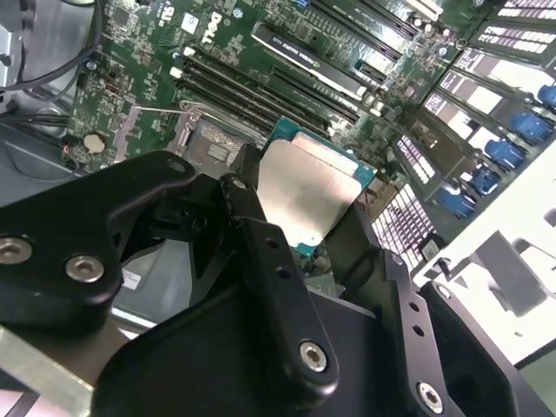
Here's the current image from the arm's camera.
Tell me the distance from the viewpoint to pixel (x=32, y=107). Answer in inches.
Maybe 13.6 inches.

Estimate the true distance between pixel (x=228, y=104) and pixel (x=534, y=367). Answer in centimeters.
It's about 218.9 centimeters.

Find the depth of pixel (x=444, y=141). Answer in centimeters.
About 25.2 centimeters from the camera.

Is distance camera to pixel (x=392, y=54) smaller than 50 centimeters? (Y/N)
Y.

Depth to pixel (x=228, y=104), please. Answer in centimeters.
The depth is 32.0 centimeters.

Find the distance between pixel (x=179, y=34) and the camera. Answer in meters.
About 0.292 meters from the camera.

